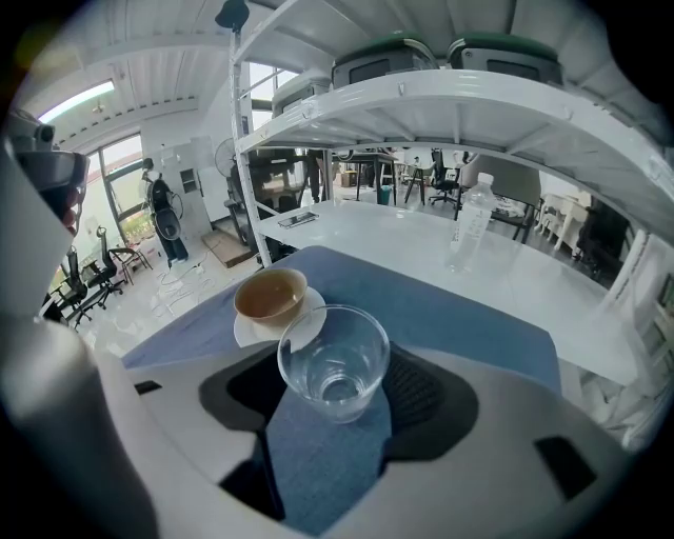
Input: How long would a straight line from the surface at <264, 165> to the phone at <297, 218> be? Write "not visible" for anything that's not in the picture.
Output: 42.3 centimeters
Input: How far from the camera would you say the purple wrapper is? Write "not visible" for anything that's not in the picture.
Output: not visible
